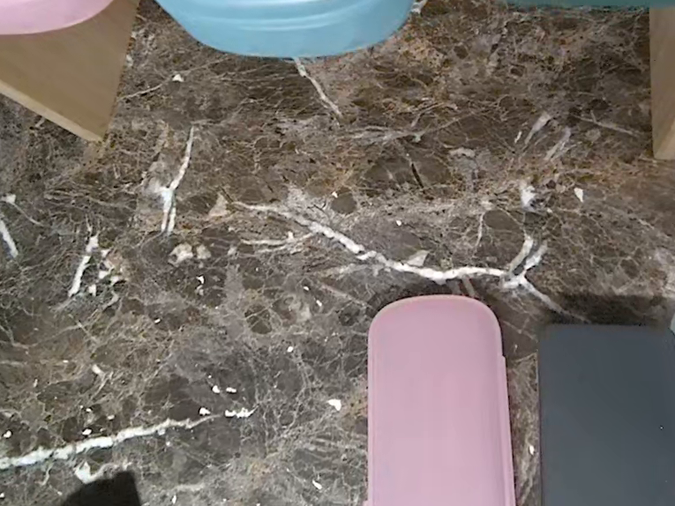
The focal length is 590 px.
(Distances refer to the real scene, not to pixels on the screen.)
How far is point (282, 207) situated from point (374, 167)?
0.211 ft

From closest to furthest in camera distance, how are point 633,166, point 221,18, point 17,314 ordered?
point 221,18 → point 633,166 → point 17,314

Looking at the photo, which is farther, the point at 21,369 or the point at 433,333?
the point at 21,369

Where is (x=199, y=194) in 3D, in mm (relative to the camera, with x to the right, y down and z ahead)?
(-90, -39, 413)

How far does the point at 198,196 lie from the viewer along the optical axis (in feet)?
1.352

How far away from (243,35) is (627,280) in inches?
10.35

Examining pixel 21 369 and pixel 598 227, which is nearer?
pixel 598 227

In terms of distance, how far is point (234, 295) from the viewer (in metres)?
0.391

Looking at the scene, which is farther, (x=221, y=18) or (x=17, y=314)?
(x=17, y=314)

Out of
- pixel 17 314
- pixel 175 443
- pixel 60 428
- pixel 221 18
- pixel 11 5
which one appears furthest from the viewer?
pixel 17 314

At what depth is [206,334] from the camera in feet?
1.284

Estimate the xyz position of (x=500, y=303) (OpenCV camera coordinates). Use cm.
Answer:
(9.6, 2.6, 34.2)

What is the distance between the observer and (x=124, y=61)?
454 mm

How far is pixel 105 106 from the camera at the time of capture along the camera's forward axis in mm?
442

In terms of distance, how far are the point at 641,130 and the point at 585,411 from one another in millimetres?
156

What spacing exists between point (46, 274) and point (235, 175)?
0.466ft

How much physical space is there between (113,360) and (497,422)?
0.790ft

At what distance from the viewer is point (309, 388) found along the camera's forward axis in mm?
366

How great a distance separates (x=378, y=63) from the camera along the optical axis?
392 millimetres

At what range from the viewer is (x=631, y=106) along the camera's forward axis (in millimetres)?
336

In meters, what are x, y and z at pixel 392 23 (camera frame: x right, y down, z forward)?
(0.014, -0.056, 0.147)

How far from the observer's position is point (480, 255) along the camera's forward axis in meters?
0.350

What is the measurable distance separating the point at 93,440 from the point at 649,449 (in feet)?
1.043
